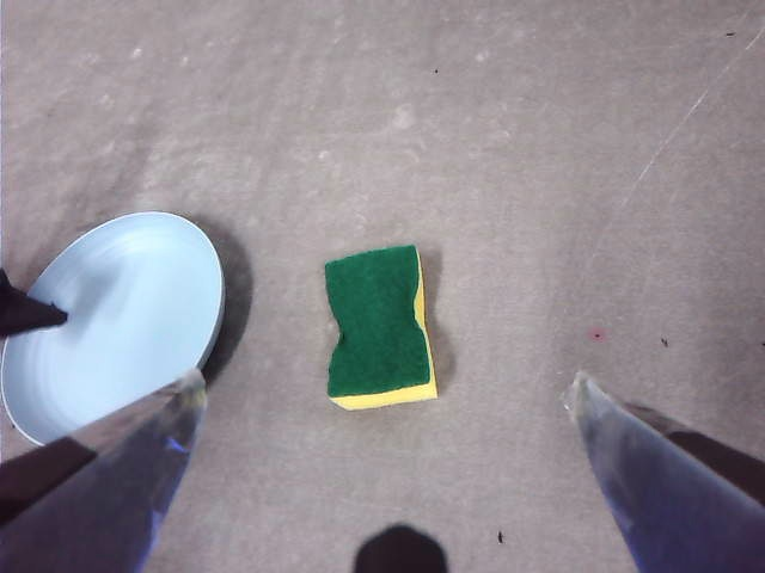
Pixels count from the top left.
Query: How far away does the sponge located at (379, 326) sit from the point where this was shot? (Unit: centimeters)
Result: Approximately 34.5 cm
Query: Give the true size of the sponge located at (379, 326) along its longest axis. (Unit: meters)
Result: Approximately 0.103 m
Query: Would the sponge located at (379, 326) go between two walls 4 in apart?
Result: Yep
